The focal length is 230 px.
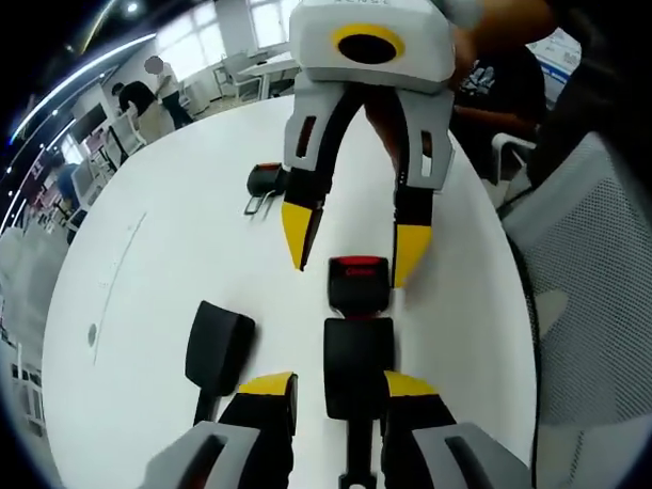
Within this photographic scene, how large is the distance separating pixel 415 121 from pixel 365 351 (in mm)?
144

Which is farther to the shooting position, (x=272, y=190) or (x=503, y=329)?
(x=272, y=190)

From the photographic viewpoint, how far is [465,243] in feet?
0.67

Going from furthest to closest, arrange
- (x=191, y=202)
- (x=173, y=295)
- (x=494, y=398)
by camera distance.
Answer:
(x=191, y=202), (x=173, y=295), (x=494, y=398)

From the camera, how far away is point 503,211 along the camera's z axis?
23.6 cm

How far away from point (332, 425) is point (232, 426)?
114 mm

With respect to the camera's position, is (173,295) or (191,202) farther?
(191,202)

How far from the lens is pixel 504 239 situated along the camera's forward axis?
0.20 metres

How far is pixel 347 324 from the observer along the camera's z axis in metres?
0.14

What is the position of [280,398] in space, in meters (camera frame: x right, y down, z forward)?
(-0.019, 0.061, 0.074)

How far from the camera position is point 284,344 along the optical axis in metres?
0.17

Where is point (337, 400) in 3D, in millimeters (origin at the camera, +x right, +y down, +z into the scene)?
(7, 101, 122)

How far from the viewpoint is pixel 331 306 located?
0.19 m

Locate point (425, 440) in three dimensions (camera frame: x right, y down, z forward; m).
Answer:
(0.028, 0.055, 0.041)

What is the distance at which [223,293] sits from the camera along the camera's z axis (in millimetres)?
205

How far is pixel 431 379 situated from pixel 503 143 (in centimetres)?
77.5

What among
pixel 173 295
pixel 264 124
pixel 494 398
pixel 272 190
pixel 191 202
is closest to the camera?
pixel 494 398

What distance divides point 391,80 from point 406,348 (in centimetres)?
18.5

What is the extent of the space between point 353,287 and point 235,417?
0.12 m

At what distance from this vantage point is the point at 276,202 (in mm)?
265

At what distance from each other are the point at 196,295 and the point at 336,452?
19.9cm

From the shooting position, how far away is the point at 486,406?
115 millimetres

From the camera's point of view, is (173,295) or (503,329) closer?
(503,329)
